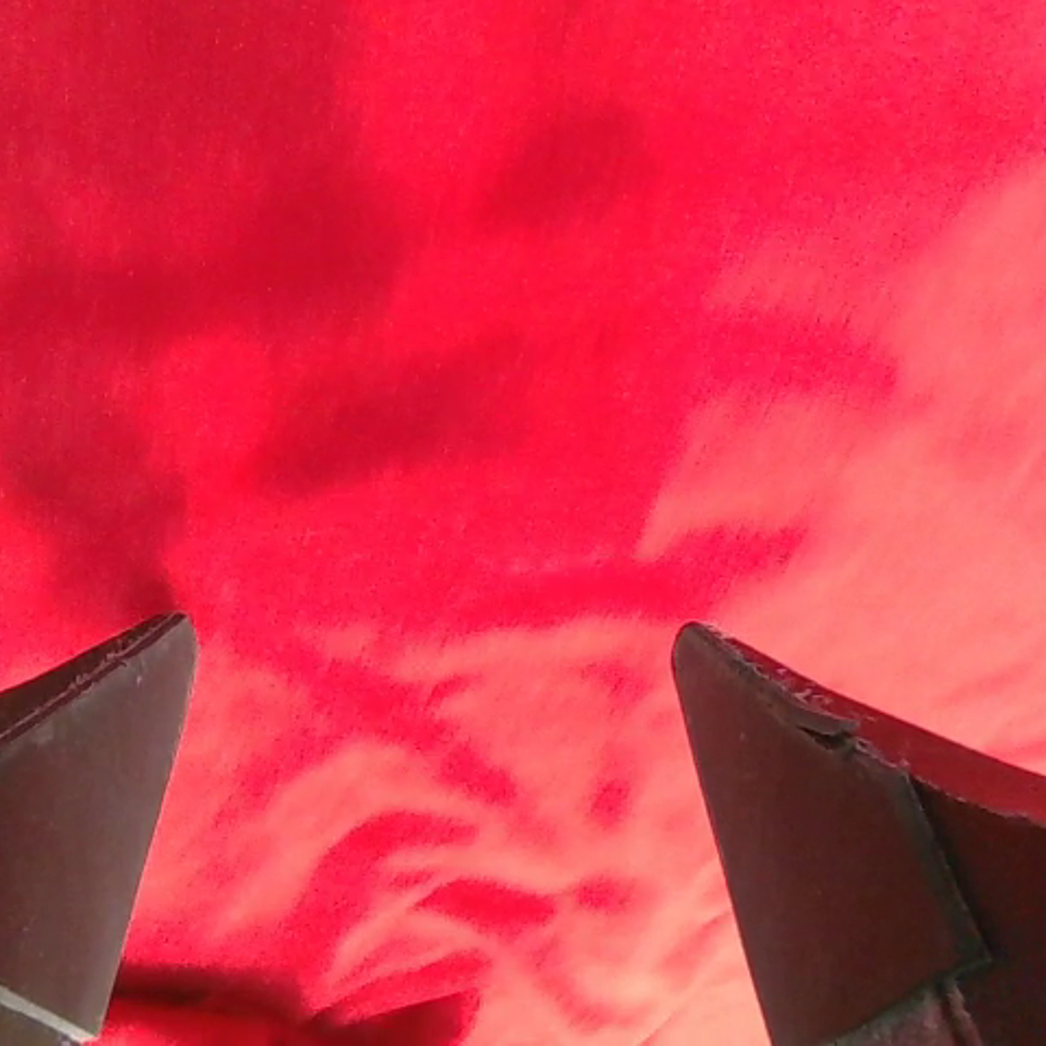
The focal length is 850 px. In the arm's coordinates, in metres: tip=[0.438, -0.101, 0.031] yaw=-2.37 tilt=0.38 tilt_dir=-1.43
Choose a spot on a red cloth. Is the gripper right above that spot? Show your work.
Red cloth: at (463, 347)
Where the gripper would land: (416, 595)
Gap right in the picture ≈ 0.008 m
Gap up in the picture ≈ 0.048 m
Picture right, in the arm's axes = (cos(yaw), sin(yaw)) = (cos(-2.37), sin(-2.37)) = (-0.717, -0.697)
Picture up, in the arm's axes = (-sin(yaw), cos(yaw)) = (0.697, -0.717)
Move = gap right · picture right + gap up · picture up = 0.008 · (-0.717, -0.697) + 0.048 · (0.697, -0.717) = (0.028, -0.040) m
Goal = tip + move = (0.438, -0.101) + (0.028, -0.040) = (0.466, -0.141) m
Length of the move = √(0.028² + (-0.040)²) = 0.049 m
Lined up (within 0.02 m)? 0.049 ≥ 0.02, so no
